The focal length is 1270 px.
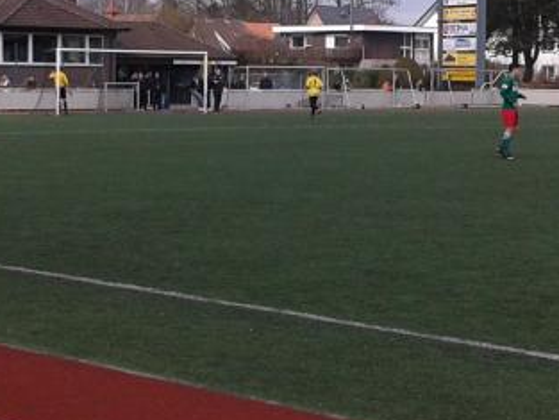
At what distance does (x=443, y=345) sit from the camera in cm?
898

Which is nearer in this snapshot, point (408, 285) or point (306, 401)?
point (306, 401)

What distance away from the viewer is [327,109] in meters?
56.9

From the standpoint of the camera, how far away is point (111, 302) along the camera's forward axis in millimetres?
10521

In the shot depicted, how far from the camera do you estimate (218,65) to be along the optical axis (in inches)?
2464

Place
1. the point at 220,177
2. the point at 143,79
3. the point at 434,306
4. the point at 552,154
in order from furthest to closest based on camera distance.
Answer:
the point at 143,79, the point at 552,154, the point at 220,177, the point at 434,306

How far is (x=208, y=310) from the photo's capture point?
33.5 feet

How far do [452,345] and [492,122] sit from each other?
118ft

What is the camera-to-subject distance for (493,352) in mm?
8766

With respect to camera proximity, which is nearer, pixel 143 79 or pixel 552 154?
pixel 552 154

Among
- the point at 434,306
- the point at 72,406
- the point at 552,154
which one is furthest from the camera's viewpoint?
the point at 552,154

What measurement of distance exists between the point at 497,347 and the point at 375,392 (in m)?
1.50

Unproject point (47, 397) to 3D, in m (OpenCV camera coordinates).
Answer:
(-1.36, 1.09, 7.48)

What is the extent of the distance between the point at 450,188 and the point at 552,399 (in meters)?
12.3

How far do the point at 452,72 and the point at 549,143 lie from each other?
33165 mm

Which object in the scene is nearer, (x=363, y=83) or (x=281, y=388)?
(x=281, y=388)

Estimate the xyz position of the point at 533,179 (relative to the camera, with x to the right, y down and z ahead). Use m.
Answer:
(4.30, -0.52, 21.50)

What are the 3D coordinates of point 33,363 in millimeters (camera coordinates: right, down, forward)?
(-1613, 1003, 8375)

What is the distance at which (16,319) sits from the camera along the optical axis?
9.90 meters

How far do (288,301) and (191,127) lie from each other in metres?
28.3

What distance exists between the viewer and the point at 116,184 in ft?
66.1

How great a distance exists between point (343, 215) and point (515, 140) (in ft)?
57.2

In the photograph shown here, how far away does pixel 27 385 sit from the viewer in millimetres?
7768
